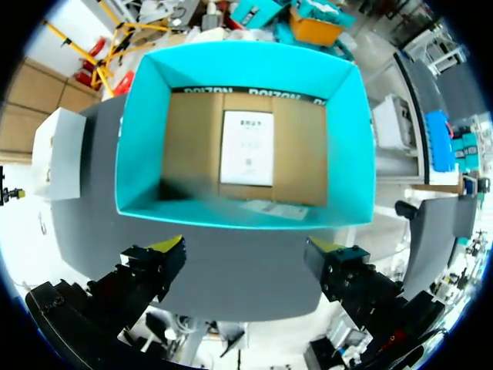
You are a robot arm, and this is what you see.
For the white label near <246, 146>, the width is 0.11 m.
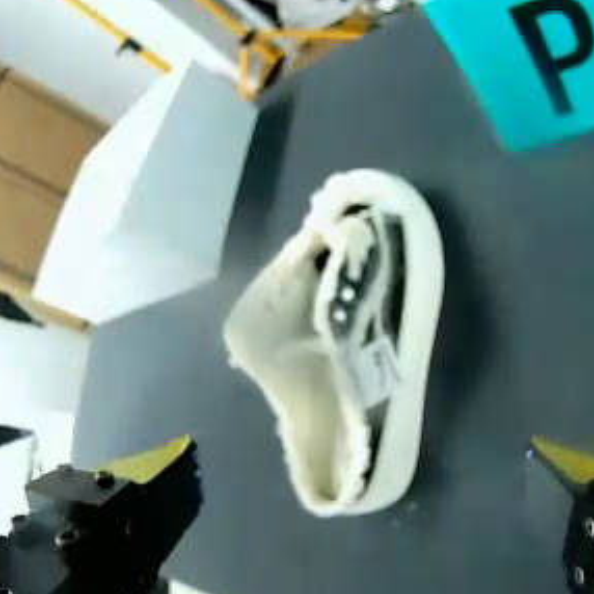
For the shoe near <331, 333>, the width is 0.14 m.
